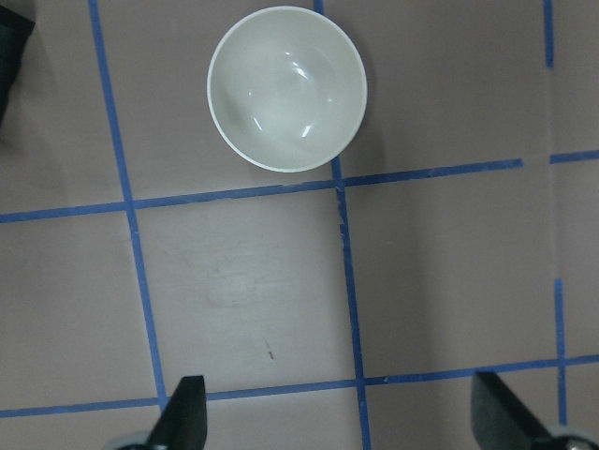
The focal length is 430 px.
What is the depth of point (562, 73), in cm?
47.1
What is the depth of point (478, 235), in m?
0.498
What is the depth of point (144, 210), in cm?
49.7
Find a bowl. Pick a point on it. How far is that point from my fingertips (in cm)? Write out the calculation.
Where the fingertips would meet: at (335, 382), depth ≈ 16.0 cm
Bowl: at (287, 88), depth ≈ 47.8 cm
Ahead = object depth − fingertip depth = 47.8 − 16.0 = 31.8 cm
Right of the fingertips ≈ -2.8 cm
Down from the fingertips ≈ -20.9 cm
Distance = √(ahead² + right² + down²) = √(31.8² + (-2.8)² + (-20.9)²) = 38.2 cm
